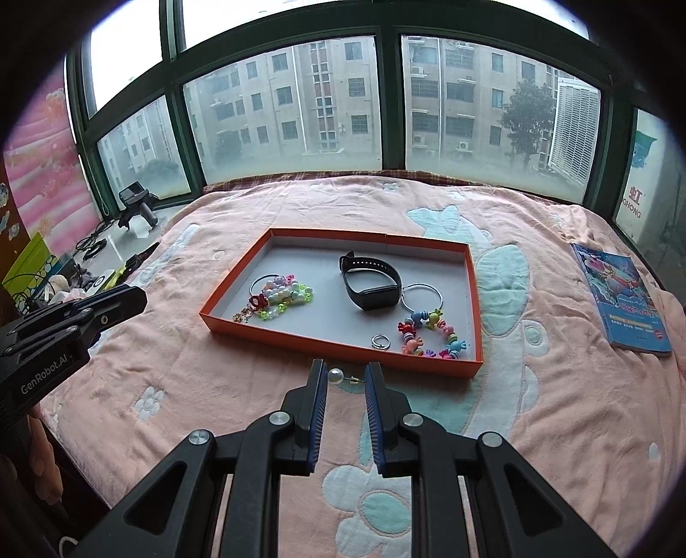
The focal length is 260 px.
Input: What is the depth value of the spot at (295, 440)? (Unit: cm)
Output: Approximately 7.3 centimetres.
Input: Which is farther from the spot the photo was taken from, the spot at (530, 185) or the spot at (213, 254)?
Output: It's the spot at (530, 185).
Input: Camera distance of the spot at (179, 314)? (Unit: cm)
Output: It's 31.7 centimetres away.
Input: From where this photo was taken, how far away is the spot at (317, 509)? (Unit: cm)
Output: It's roughly 14.9 centimetres from the lens.
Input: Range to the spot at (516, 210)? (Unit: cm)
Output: Its depth is about 44.7 centimetres.
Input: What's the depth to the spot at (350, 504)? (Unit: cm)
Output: Depth: 15.1 centimetres.
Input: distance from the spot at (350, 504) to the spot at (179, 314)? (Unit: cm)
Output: That's roughly 31.5 centimetres.
